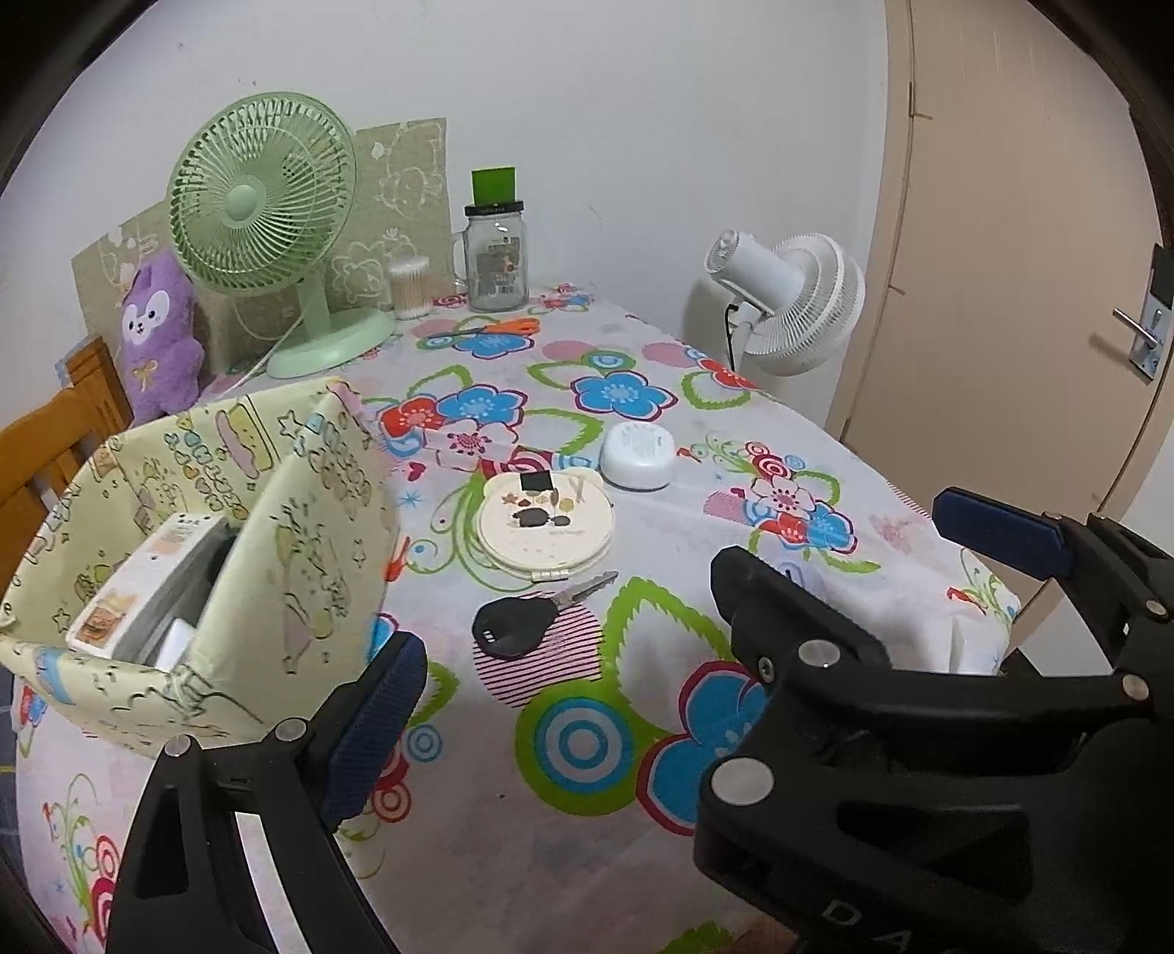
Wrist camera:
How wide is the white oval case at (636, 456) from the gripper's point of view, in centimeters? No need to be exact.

Approx. 4 centimeters.

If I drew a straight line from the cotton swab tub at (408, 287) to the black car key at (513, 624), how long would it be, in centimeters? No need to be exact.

Approx. 49 centimeters.

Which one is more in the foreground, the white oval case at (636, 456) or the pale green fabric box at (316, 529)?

The pale green fabric box.

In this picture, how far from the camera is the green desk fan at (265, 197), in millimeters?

Approx. 241 millimeters.

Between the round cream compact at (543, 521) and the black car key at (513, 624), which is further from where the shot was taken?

The round cream compact.

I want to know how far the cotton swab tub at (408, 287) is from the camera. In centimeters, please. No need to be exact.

Approx. 49 centimeters.

